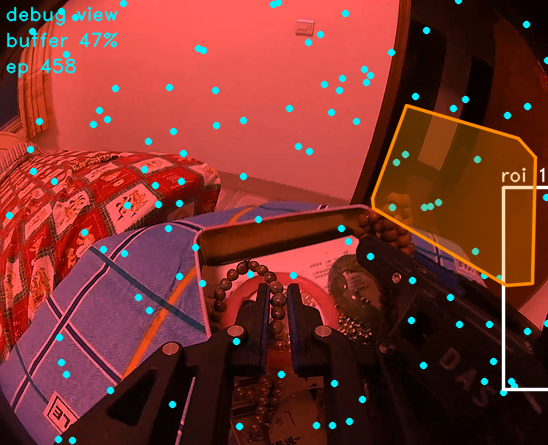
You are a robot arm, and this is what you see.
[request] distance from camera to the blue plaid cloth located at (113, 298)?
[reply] About 13.1 cm from the camera.
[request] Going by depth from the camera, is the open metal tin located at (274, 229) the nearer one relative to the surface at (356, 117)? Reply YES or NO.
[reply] YES
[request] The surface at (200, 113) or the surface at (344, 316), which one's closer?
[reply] Should be the surface at (344, 316).
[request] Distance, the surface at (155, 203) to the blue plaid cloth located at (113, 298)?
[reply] Around 16.7 cm.
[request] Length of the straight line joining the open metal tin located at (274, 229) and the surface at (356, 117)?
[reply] Roughly 102.9 cm.
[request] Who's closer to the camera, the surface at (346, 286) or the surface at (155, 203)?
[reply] The surface at (346, 286) is in front.
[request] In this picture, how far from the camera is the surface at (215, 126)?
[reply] It's about 109.4 cm away.
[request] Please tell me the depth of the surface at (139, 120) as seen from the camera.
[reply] Estimated at 111.8 cm.
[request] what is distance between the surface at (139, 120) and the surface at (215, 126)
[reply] Somewhere around 65.2 cm.
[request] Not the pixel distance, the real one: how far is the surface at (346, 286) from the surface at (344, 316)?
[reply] I'd say 2.2 cm.
